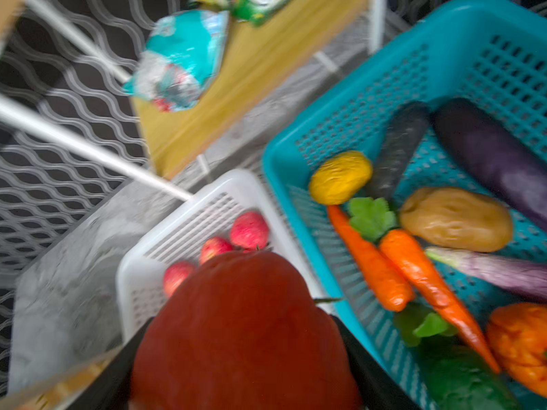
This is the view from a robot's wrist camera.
**What's the range from the camera to the surface at (292, 165)?
[A] 203 millimetres [B] 311 millimetres [C] 475 millimetres**
B

**Which is farther out, the surface at (141, 333) or the surface at (420, 50)?
[A] the surface at (141, 333) [B] the surface at (420, 50)**
B

**What's the z-distance of the surface at (461, 81) from the camera?
[A] 169 millimetres [B] 864 millimetres [C] 291 millimetres [D] 501 millimetres**
C

**Give me the depth of the surface at (418, 234).
[A] 26 millimetres [B] 124 millimetres [C] 57 millimetres [D] 268 millimetres**
D

